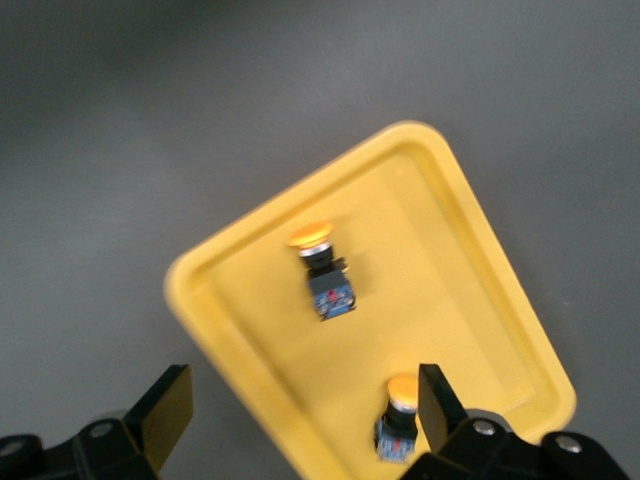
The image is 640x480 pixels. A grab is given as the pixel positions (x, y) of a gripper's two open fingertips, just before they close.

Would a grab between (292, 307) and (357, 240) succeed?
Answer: Yes

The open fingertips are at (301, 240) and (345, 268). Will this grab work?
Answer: No

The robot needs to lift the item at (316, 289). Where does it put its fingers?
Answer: [[295, 277], [356, 254]]

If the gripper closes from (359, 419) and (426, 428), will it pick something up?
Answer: Yes

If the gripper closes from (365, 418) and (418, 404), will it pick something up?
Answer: Yes

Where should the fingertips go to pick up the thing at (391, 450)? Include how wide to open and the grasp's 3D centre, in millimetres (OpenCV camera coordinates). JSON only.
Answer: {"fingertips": [[369, 409], [422, 416]], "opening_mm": 55, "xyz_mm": [73, 170, 383]}

